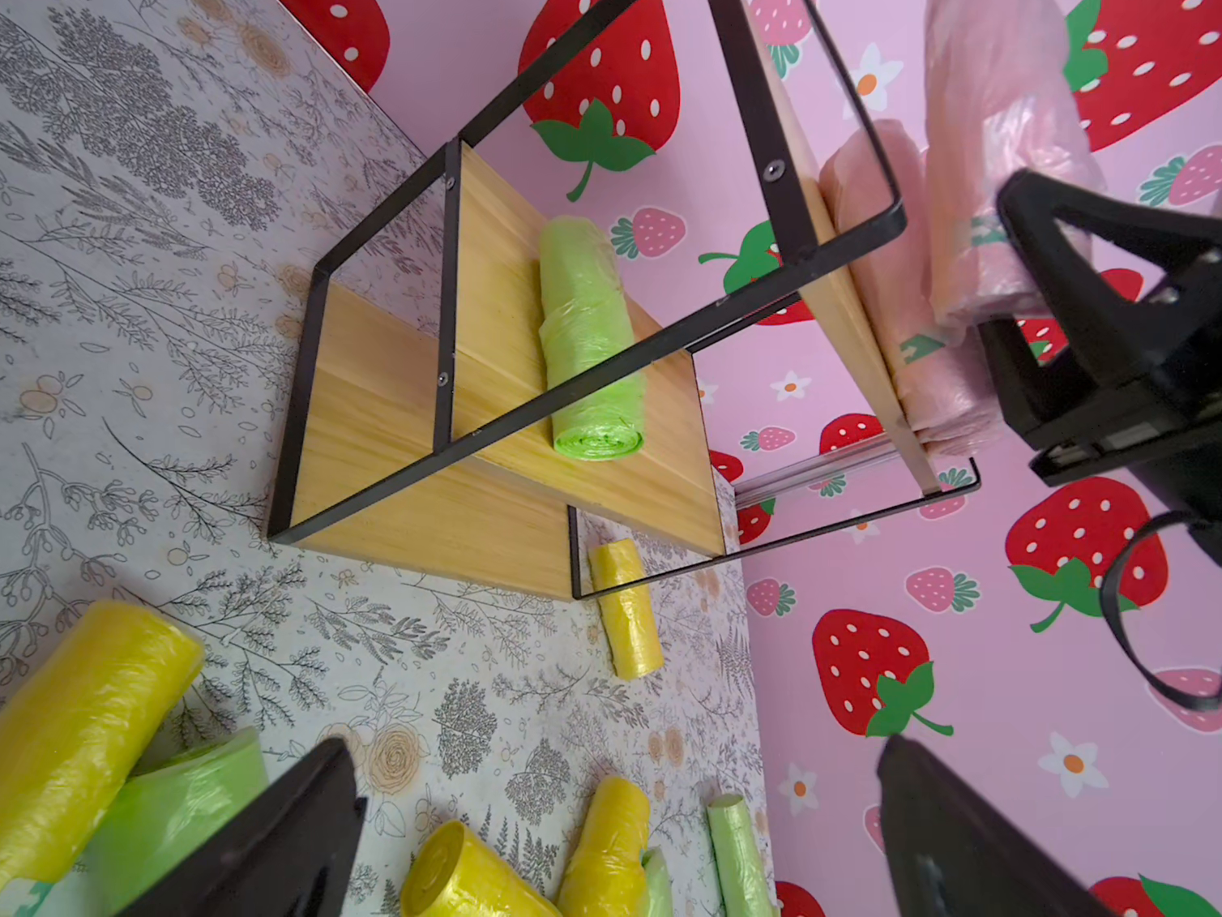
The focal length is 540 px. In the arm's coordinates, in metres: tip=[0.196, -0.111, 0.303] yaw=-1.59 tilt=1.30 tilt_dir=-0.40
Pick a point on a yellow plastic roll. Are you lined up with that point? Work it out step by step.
Yellow plastic roll: at (7, 820)
Where the gripper would land if lowered straight down: (106, 825)
Offset right in the picture ≈ -0.033 m
Offset up in the picture ≈ -0.001 m
Picture right, in the arm's axes = (cos(yaw), sin(yaw)) = (cos(-1.59), sin(-1.59)) = (-0.019, -1.000)
Picture up, in the arm's axes = (-sin(yaw), cos(yaw)) = (1.000, -0.019)
Move = offset right × picture right + offset up × picture up = -0.033 × (-0.019, -1.000) + (-0.001) × (1.000, -0.019) = (0.000, 0.033) m
Target = tip + move = (0.196, -0.111) + (0.000, 0.033) = (0.196, -0.078) m
Distance to move = √(0.000² + 0.033²) = 0.033 m
Lined up (within 0.02 m)? 0.033 ≥ 0.02, so no
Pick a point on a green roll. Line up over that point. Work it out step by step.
Green roll: at (585, 331)
Where the gripper would land if lowered straight down: (106, 825)
Offset right in the picture ≈ 0.069 m
Offset up in the picture ≈ 0.217 m
Picture right, in the arm's axes = (cos(yaw), sin(yaw)) = (cos(-1.59), sin(-1.59)) = (-0.019, -1.000)
Picture up, in the arm's axes = (-sin(yaw), cos(yaw)) = (1.000, -0.019)
Move = offset right × picture right + offset up × picture up = 0.069 × (-0.019, -1.000) + 0.217 × (1.000, -0.019) = (0.216, -0.073) m
Target = tip + move = (0.196, -0.111) + (0.216, -0.073) = (0.412, -0.184) m
Distance to move = √(0.216² + (-0.073)²) = 0.228 m
Lined up to begin with (within 0.02 m)? 0.228 ≥ 0.02, so no
